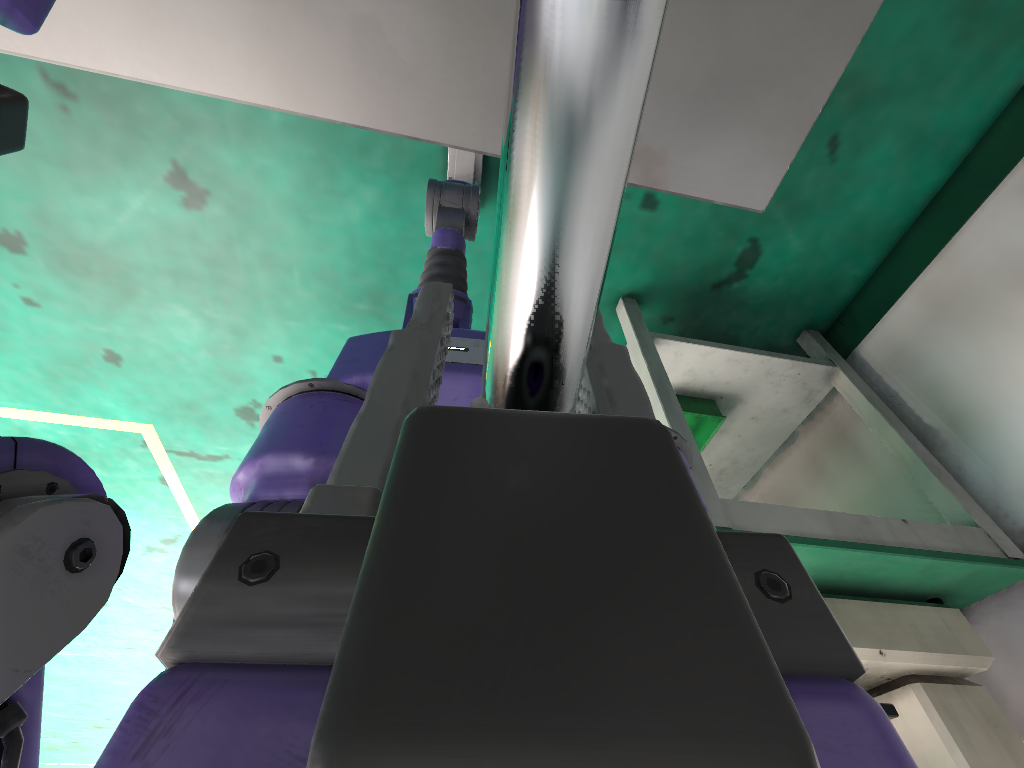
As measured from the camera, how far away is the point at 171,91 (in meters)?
1.02

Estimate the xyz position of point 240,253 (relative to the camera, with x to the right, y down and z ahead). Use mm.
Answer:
(-785, -377, 1282)

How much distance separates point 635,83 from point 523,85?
0.01 m

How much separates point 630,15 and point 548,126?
0.038 ft

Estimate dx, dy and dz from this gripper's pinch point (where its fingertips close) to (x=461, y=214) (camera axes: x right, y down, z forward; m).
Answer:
(-0.085, -0.263, 0.596)

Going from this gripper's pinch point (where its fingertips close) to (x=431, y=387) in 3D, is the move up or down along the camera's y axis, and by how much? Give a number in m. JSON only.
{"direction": "down", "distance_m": 0.029}

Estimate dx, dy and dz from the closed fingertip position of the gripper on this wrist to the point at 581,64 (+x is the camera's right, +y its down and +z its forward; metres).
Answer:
(0.008, -0.002, -0.124)

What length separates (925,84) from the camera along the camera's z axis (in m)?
1.02

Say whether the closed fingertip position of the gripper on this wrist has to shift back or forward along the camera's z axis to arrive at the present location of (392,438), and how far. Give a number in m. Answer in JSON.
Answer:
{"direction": "back", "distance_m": 0.076}

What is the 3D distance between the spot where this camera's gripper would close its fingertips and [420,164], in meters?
1.12

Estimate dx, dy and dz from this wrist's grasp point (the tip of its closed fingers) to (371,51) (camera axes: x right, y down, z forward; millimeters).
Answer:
(-100, -211, 153)

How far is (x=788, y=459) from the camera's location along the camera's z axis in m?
1.57

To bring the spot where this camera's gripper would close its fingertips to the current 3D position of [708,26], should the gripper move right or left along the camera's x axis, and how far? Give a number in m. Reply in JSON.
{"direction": "right", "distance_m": 0.139}

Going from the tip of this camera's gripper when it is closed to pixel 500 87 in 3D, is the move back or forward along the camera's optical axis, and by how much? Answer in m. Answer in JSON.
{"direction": "forward", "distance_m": 0.168}

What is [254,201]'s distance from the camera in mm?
1185

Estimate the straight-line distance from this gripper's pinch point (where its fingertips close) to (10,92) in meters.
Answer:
0.21

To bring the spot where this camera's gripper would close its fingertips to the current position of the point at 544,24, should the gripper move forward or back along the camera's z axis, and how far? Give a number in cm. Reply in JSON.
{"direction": "back", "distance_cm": 12.4}

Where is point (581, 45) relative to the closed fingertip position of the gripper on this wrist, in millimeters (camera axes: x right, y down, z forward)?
(8, -4, -124)

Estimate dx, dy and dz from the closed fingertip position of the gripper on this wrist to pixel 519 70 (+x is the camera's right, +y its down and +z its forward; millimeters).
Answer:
(2, -4, -120)
